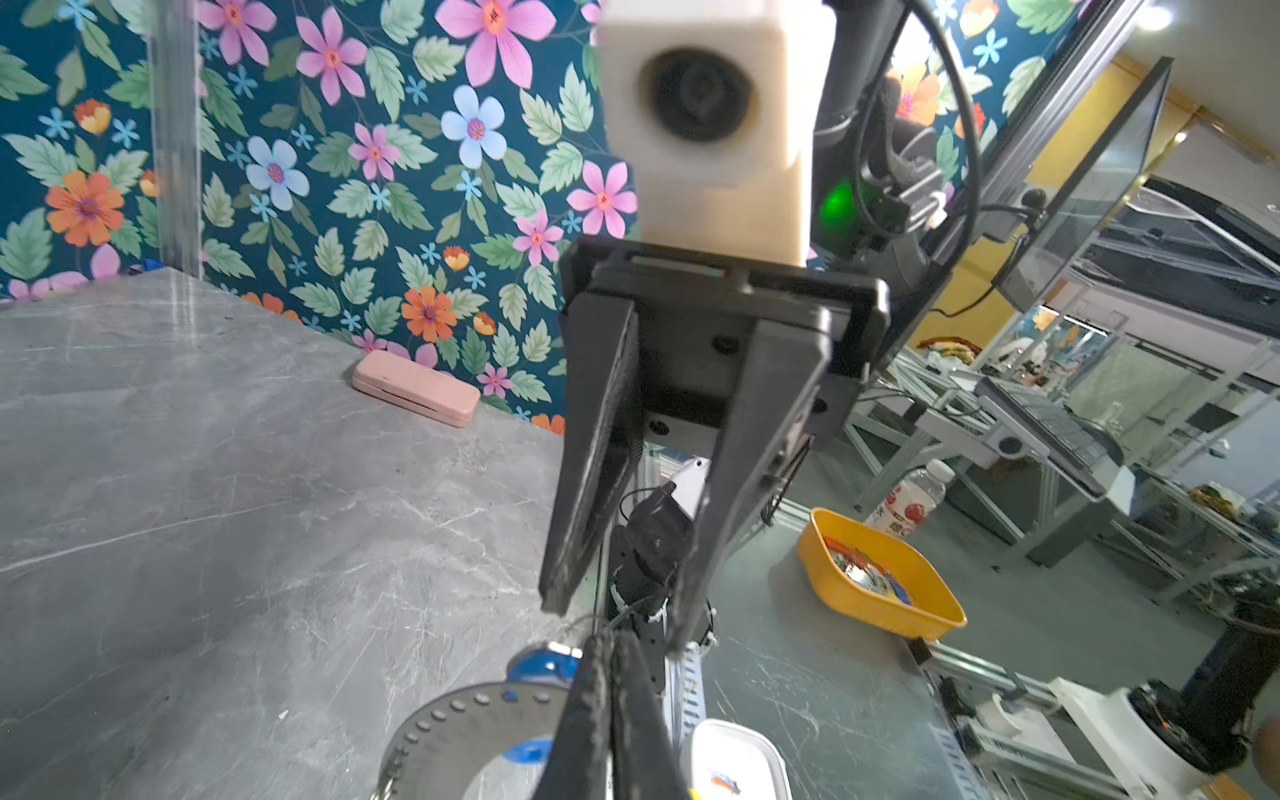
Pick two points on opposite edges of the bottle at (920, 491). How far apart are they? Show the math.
True size ≈ 15.4 cm
Opposite edges: (884, 531), (945, 464)
Apparent size = sqrt((945 - 884)^2 + (531 - 464)^2) = 91 px
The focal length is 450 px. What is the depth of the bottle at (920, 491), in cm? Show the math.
Distance = focal length * true size / apparent size = 450 * 15.4 / 91 = 76.2 cm
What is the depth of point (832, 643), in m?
0.620
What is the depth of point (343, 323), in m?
0.744
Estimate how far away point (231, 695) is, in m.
0.321
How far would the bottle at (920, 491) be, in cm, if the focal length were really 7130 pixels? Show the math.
Distance = focal length * true size / apparent size = 7130 * 15.4 / 91 = 1206.6 cm
